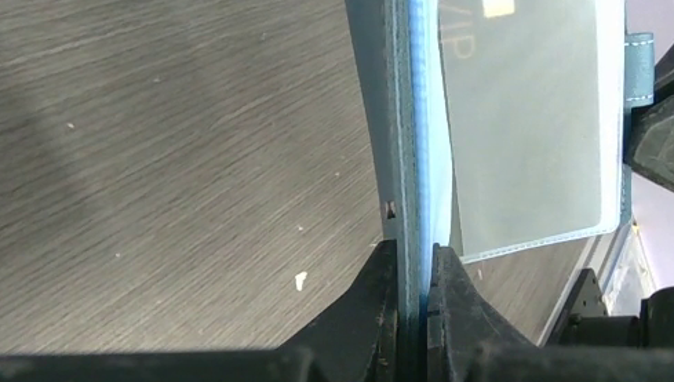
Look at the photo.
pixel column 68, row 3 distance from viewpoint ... 25.0 centimeters
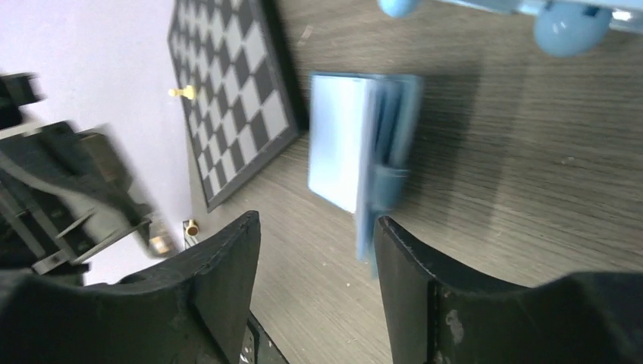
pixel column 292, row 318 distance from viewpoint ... 38.0 centimeters
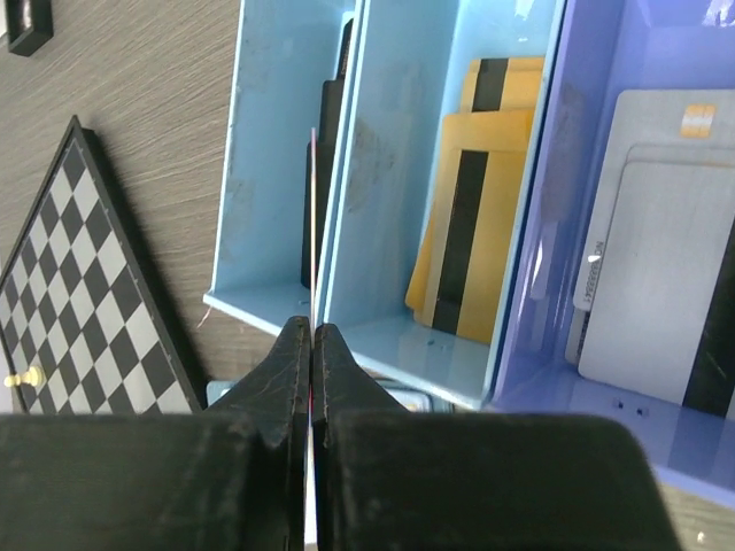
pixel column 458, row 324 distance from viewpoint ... 24.0 centimeters
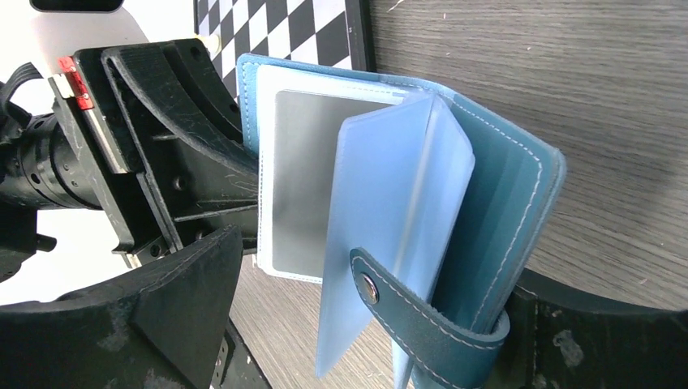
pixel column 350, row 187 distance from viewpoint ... 10.0 centimeters
